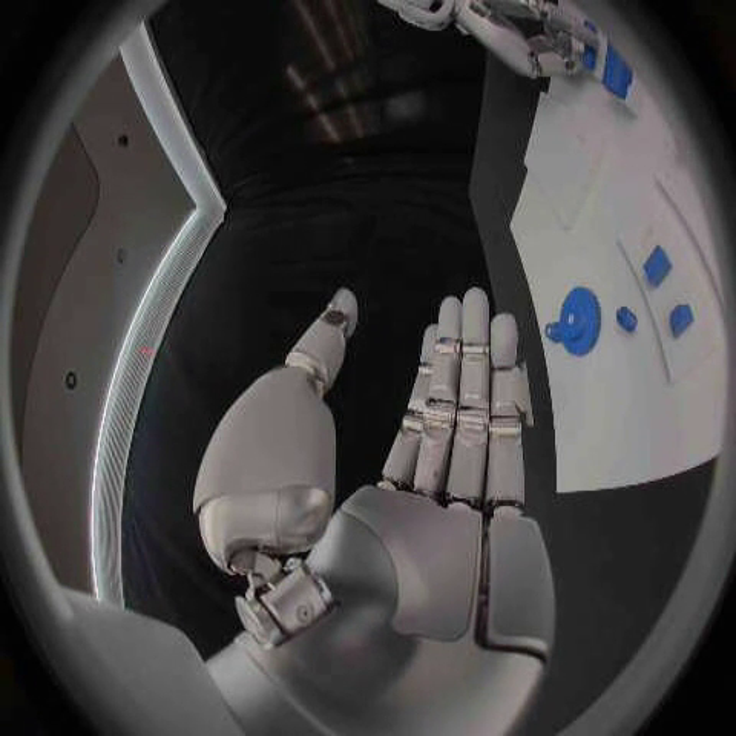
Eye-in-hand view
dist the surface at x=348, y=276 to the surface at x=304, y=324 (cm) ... 23.4
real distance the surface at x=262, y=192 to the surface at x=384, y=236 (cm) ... 101.2
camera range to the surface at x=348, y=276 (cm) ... 80.9
